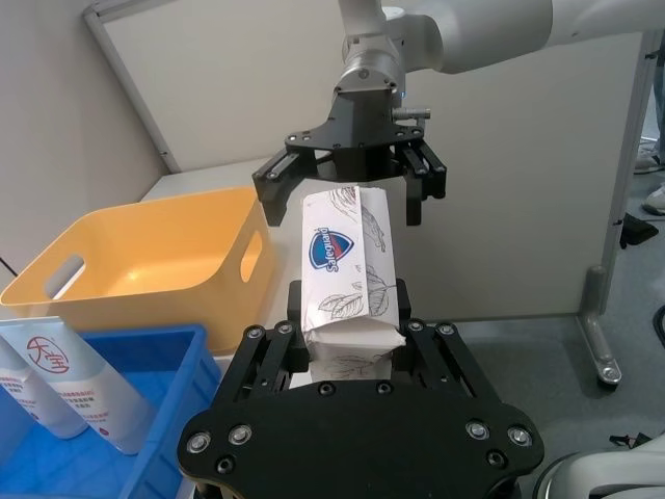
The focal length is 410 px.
Distance from the white red-lettered tube seen at <99, 399> to the spot at <178, 175>?
(A) 71.9 centimeters
(B) 33.1 centimeters
(C) 106.1 centimeters
(D) 48.8 centimeters
(A) 71.9 centimeters

What's the z-distance of the white red-lettered tube seen at <99, 399> from the camera?
(A) 5.2 centimeters
(B) 19.7 centimeters
(C) 38.4 centimeters
(D) 10.1 centimeters
(C) 38.4 centimeters

How far does the camera sit from the spot at <178, 175>?
(A) 320.1 centimeters
(B) 56.3 centimeters
(C) 179.4 centimeters
(D) 100.5 centimeters
(D) 100.5 centimeters

which one closer to camera, the spot at <150, 53> or the spot at <277, 315>?
(A) the spot at <150, 53>
(B) the spot at <277, 315>
(B) the spot at <277, 315>

How far away does the spot at <596, 120> sit from the point where this was shot?
(A) 202.6 centimeters
(B) 50.2 centimeters
(C) 127.3 centimeters
(D) 80.0 centimeters
(D) 80.0 centimeters

